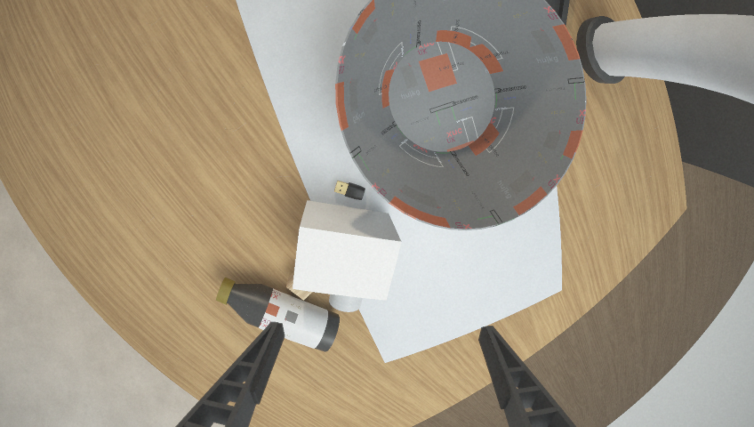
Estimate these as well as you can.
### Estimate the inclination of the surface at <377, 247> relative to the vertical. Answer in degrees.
Around 90°.

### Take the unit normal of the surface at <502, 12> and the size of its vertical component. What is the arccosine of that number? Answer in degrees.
Around 61°.

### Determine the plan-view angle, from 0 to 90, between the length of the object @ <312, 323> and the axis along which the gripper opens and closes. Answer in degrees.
Around 28°.

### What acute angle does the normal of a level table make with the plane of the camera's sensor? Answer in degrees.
Around 69°.

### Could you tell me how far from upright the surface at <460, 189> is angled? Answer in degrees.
Around 30°.

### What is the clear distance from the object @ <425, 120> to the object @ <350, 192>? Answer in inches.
Around 2.2 in.

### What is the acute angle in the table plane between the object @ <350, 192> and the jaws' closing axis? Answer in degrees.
Around 19°.

